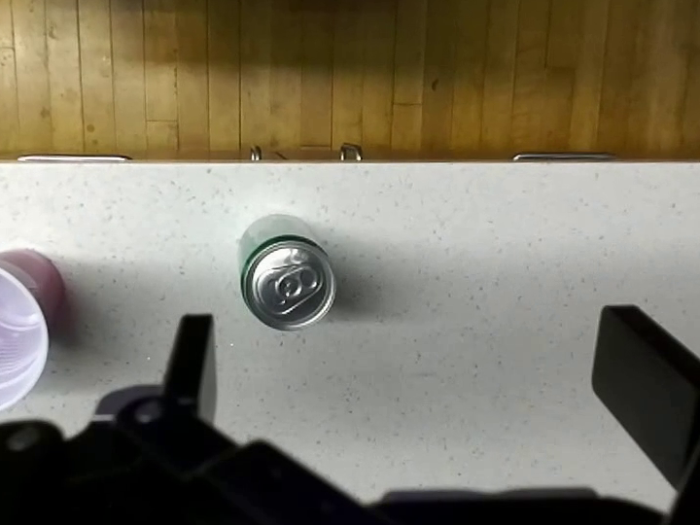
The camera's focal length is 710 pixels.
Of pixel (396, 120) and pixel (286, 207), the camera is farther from pixel (396, 120).
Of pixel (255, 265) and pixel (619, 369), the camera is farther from pixel (255, 265).
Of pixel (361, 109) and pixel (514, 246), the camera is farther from pixel (361, 109).
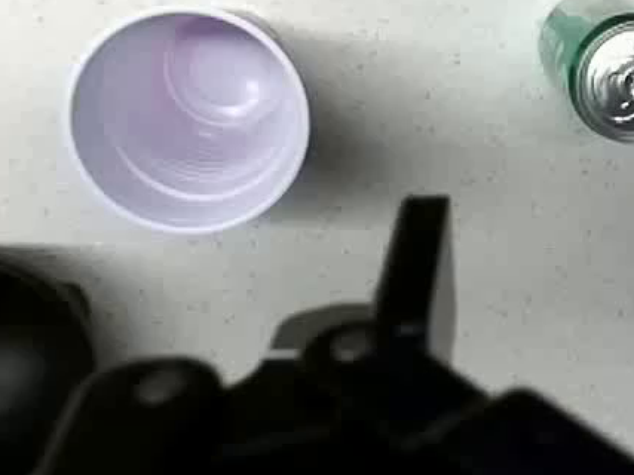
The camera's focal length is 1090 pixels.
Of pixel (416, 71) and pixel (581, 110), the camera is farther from pixel (416, 71).
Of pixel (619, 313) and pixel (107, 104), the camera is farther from pixel (619, 313).
